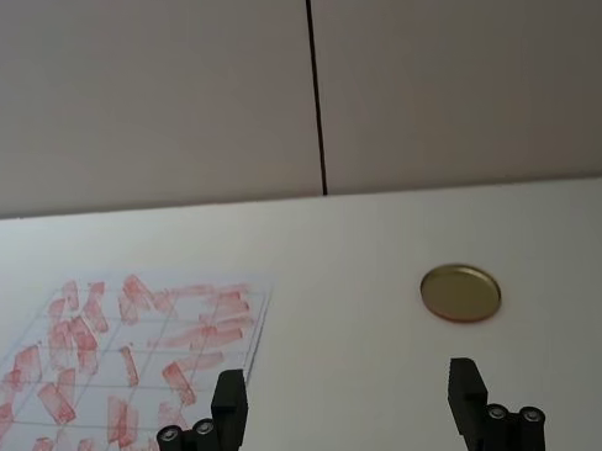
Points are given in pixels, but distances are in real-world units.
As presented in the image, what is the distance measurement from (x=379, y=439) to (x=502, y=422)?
187mm

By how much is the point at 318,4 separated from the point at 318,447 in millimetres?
357

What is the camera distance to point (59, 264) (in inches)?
18.64

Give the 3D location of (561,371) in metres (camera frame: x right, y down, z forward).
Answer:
(0.188, 0.105, 0.331)

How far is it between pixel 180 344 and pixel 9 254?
23.0cm

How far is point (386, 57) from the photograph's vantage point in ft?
1.493

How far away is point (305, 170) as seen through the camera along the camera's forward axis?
0.533 m

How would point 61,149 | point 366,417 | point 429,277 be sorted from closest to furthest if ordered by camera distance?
point 366,417, point 429,277, point 61,149

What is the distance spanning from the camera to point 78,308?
1.394 ft

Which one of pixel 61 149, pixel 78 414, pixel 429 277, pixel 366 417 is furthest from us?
pixel 61 149

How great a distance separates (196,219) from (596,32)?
42.0 cm

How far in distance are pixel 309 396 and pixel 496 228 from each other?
24.8 centimetres

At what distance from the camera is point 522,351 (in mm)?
348

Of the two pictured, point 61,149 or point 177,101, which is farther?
point 61,149

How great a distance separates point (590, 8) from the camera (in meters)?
0.422

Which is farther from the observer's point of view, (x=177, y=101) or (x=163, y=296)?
(x=177, y=101)

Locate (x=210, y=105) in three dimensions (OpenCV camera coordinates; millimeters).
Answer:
(-88, -117, 490)

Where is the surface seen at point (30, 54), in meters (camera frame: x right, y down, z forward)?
(-0.245, -0.154, 0.464)

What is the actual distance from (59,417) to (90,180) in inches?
11.02

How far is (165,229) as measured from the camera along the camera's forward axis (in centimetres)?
50.0

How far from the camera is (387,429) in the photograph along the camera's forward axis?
31.1cm

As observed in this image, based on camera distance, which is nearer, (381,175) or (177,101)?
(177,101)

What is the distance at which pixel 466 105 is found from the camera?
0.482 meters
